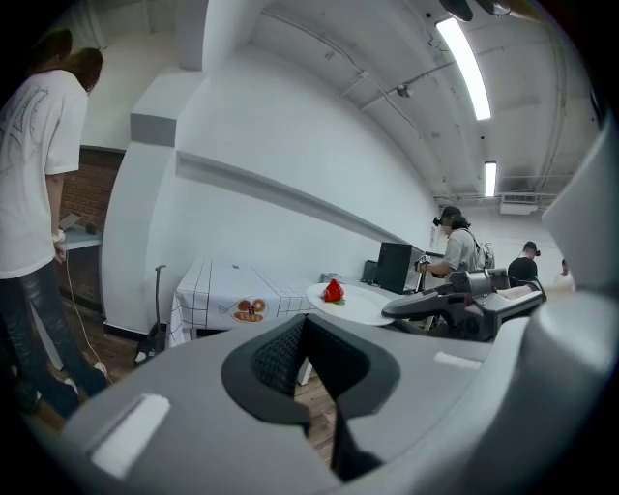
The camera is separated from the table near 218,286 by 0.5 meters.
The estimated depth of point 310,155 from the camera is 1.2 meters.
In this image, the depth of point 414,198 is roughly 2.6 meters.
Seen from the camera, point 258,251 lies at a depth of 1.2 meters.
